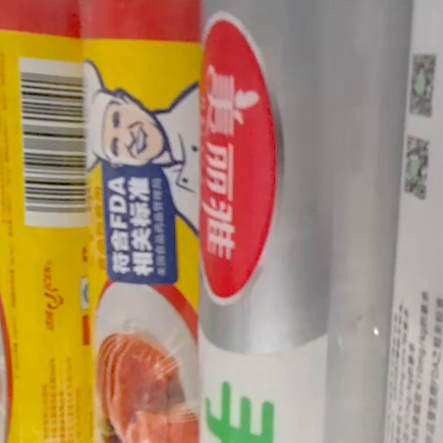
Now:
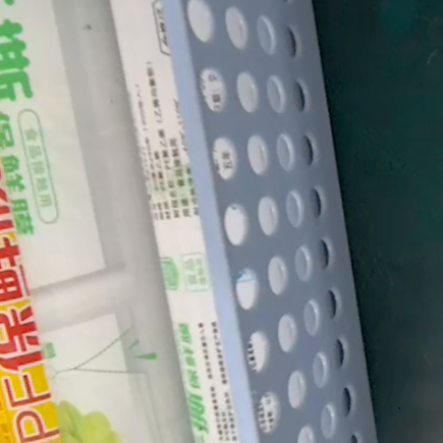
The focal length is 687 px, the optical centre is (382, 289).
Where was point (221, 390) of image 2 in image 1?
out of view
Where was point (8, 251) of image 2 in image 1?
out of view
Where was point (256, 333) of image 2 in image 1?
out of view
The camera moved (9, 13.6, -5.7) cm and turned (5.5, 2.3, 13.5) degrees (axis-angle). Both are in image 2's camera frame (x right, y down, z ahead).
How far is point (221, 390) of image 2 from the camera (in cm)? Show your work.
Match in image 1: out of view, so can't triangulate
Depth by eye ~ 20.0 cm
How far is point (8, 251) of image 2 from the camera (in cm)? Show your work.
Match in image 1: out of view, so can't triangulate
Depth by eye ~ 23.6 cm
